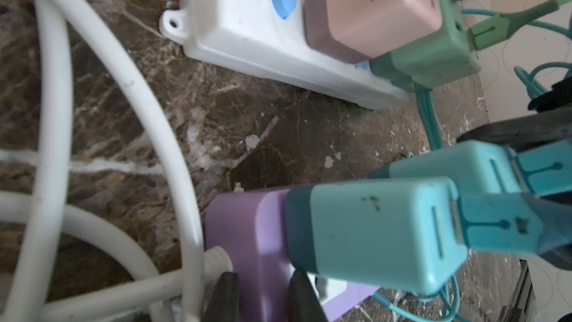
1. What's the end-effector-frame vertical offset between the gripper's line and the teal rectangular plastic plug block near (370, 231)? Round it.
up by 3 cm
2. Q: lateral offset of the teal rectangular plastic plug block near (370, 231) from the end effector's fingertips. Round it.
right by 3 cm
